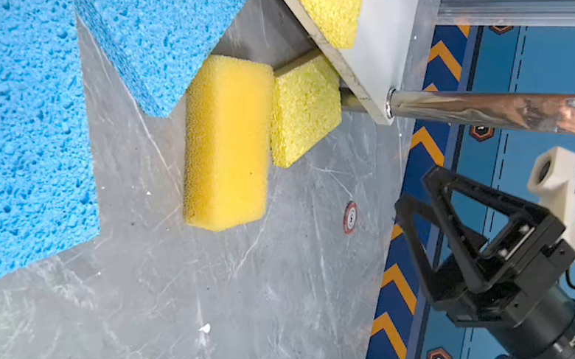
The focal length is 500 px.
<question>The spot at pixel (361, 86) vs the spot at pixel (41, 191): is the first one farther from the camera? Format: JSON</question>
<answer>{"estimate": true}</answer>
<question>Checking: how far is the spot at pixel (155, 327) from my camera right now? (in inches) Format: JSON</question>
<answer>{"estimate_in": 13.7}</answer>
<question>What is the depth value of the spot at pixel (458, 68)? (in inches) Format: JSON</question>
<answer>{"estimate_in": 36.8}</answer>
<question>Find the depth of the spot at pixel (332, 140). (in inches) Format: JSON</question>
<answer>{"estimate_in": 22.3}</answer>
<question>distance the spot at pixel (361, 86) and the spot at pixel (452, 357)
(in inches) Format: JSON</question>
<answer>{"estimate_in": 21.0}</answer>
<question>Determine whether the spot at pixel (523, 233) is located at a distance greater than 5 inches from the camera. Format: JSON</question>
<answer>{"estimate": true}</answer>
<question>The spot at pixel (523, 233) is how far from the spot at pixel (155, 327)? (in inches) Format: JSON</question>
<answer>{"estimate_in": 10.0}</answer>
